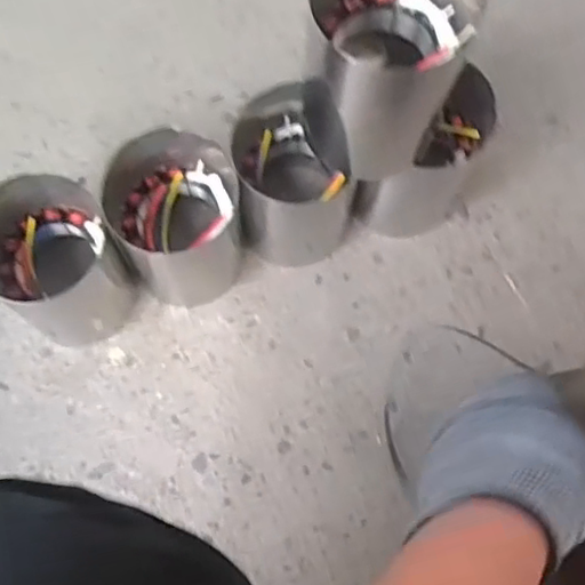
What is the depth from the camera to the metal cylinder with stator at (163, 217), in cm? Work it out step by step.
Edge pixels: (172, 128), (173, 306)
True span across the line of sight ≈ 17.6 cm
Span in the image = √((173 − 172)² + (306 − 128)²) = 178 px
Focal length ≈ 720 px
Depth = focal length × true span ÷ span in the image = 720 × 17.6 ÷ 178 = 71.2 cm
